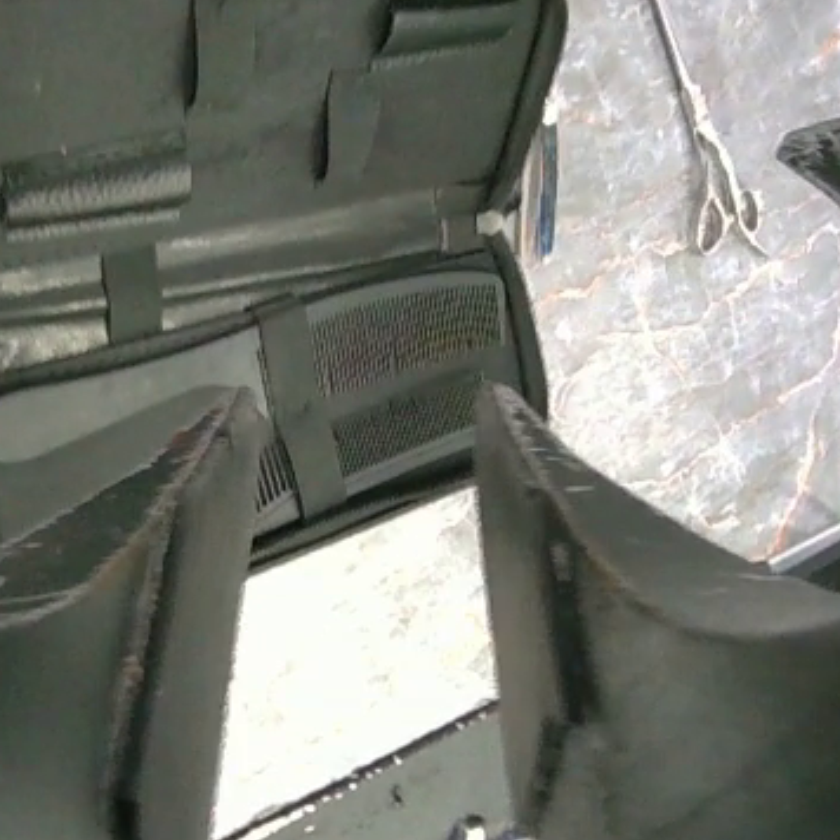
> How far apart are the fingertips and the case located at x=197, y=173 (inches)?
6.5in
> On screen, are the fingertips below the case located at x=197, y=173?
yes
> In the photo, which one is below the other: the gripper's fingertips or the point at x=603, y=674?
the point at x=603, y=674
